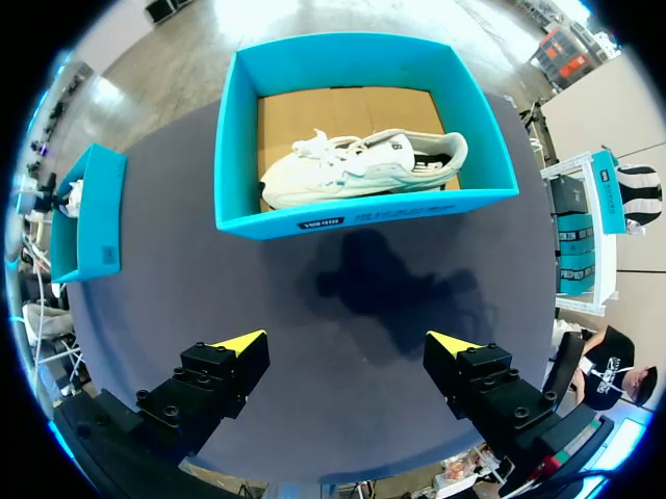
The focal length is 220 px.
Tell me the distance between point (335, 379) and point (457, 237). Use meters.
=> 0.332 meters
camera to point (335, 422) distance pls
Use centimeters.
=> 33.8 centimeters
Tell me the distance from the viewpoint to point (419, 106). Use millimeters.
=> 349 millimeters
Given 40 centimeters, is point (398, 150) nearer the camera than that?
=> Yes
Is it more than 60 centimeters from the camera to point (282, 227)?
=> No
